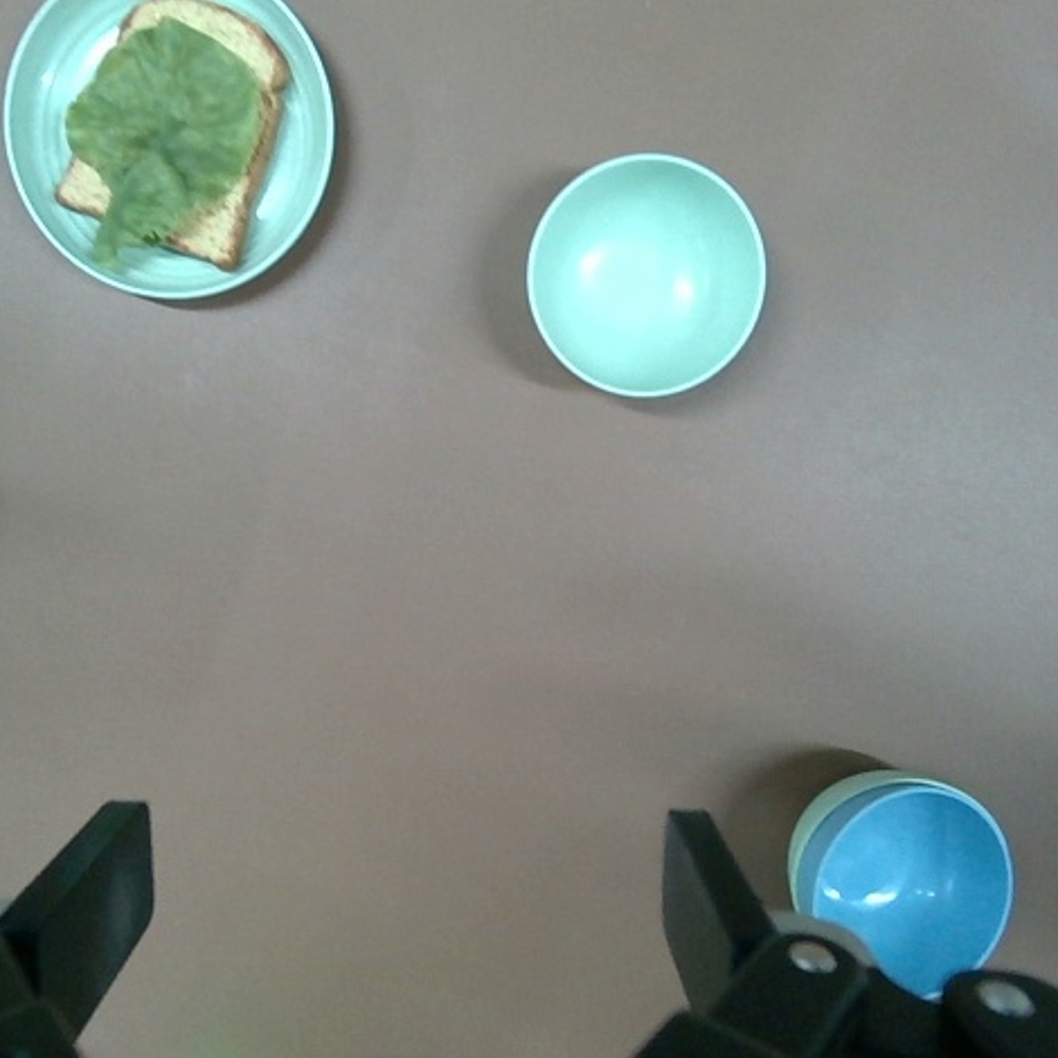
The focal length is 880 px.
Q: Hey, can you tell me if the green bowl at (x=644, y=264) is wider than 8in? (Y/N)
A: N
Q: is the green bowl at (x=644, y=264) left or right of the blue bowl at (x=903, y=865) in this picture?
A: Left
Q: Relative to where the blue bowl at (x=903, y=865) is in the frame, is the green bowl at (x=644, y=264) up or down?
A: Up
